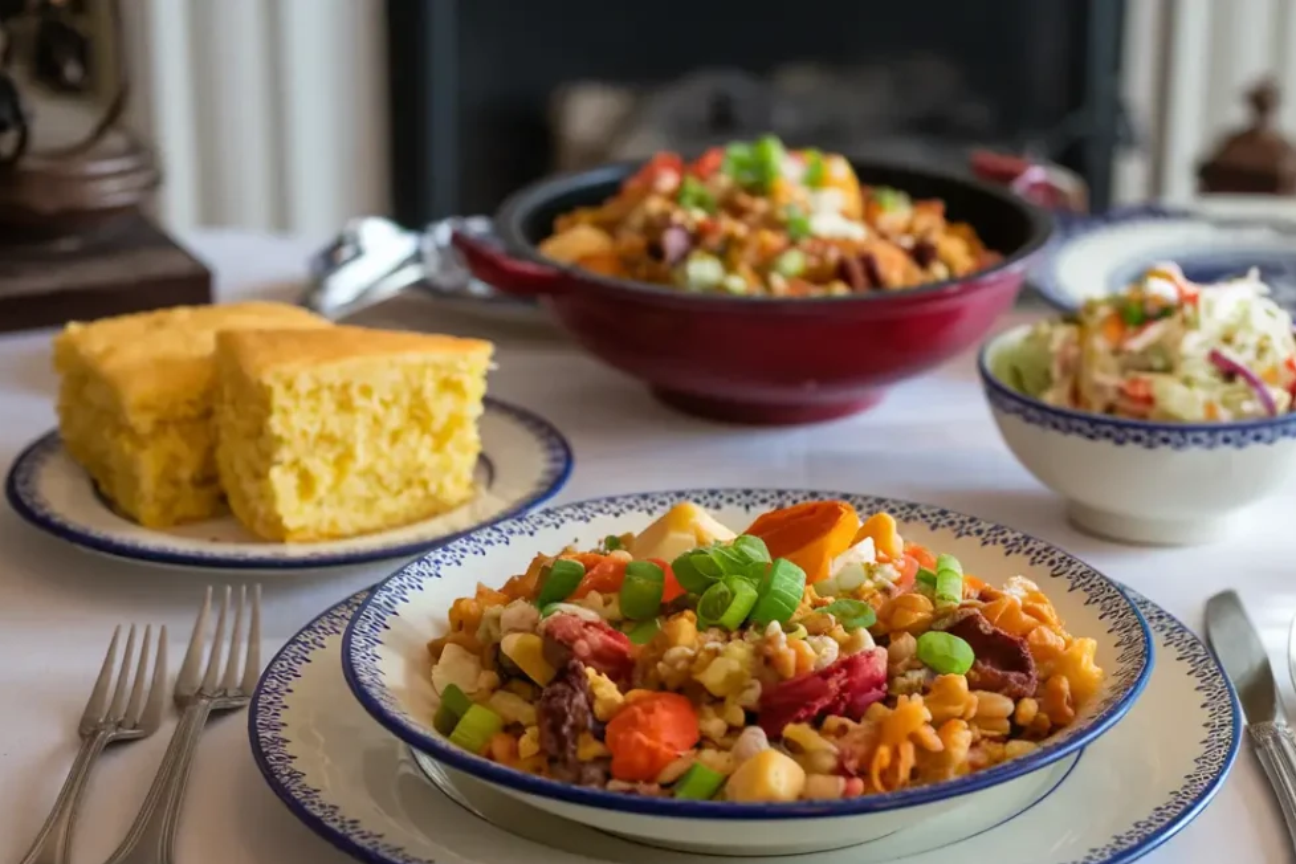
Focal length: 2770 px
Question: Can you tell me which is farther away, the point at [422, 582] or the red dutch oven pot at [761, 327]? Tell me briefly.
Answer: Farther: the red dutch oven pot at [761, 327]

Question: The point at [249, 826] closer than the plate of cornbread at [273, 440]? Write 1 for yes and 0 for no.
Answer: 1

Question: What's the camera's distance to the point at [969, 492], in centimeters? Tell me briefly.
Answer: The camera is 102.5 cm from the point at [969, 492].

Question: What's the z-distance of the point at [631, 713] from the camera, in centimeters? Tell me briefly.
Answer: Estimated at 72.8 cm.

Question: What's the 3D distance the red dutch oven pot at [761, 327] to the point at [969, 492], in centimeters? Tell me briefly.
Answer: About 9.8 cm, straight-line.

